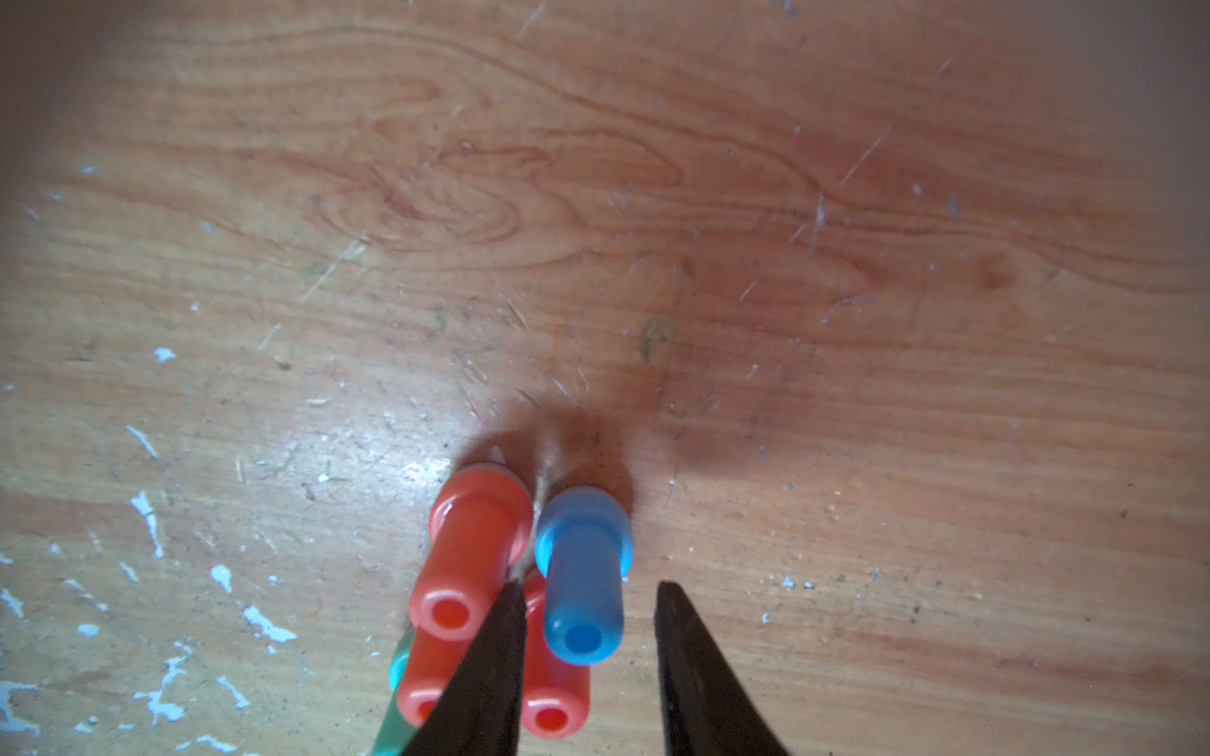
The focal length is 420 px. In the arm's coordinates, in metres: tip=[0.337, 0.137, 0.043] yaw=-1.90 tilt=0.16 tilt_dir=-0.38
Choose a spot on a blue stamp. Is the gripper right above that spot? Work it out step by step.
Blue stamp: pixel (580, 575)
Spot straight below the gripper: (595, 611)
Error right in the image ~ -0.004 m
Error up in the image ~ 0.007 m
Image right, in the arm's axes = (cos(yaw), sin(yaw)) = (cos(-1.90), sin(-1.90)) = (-0.323, -0.946)
Image up, in the arm's axes = (-sin(yaw), cos(yaw)) = (0.946, -0.323)
Move = error right * image right + error up * image up = -0.004 * (-0.323, -0.946) + 0.007 * (0.946, -0.323) = (0.008, 0.002) m
Goal = tip + move = (0.337, 0.137) + (0.008, 0.002) = (0.345, 0.139) m
Length of the move = sqrt(0.008**2 + 0.002**2) = 0.008 m
Lined up (within 0.02 m)? 0.008 < 0.02, so yes
